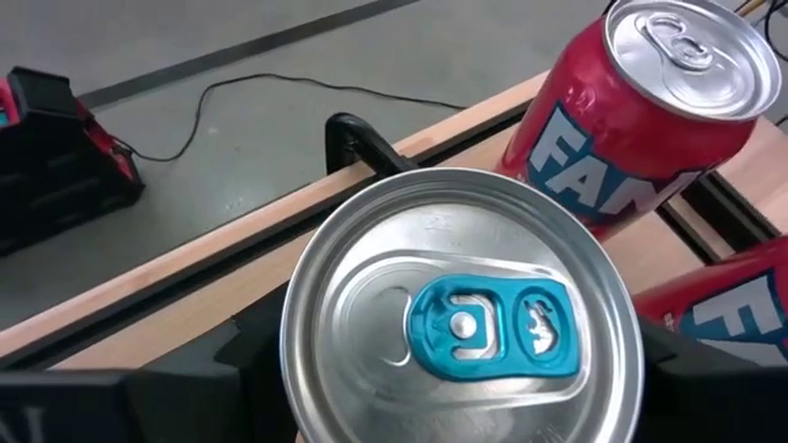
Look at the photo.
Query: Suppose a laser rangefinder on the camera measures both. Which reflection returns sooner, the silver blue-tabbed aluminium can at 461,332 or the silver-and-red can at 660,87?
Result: the silver blue-tabbed aluminium can
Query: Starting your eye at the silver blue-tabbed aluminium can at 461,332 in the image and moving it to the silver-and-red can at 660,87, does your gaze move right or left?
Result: right
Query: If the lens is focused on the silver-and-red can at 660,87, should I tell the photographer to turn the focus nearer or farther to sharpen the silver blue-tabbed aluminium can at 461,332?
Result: nearer
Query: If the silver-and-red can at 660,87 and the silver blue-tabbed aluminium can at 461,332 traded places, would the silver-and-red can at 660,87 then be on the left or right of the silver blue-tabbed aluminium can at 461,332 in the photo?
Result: left
